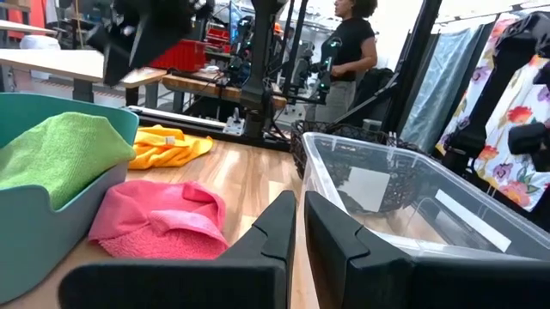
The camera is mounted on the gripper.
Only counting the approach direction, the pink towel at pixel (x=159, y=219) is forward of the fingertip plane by 0.161m.
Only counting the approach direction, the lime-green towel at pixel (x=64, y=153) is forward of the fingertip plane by 0.187m.
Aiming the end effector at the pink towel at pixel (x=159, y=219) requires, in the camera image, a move down.
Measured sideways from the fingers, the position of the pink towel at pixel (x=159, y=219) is 0.138m to the left.
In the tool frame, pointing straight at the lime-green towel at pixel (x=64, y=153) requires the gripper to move down.
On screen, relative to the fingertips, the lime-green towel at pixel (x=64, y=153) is higher.
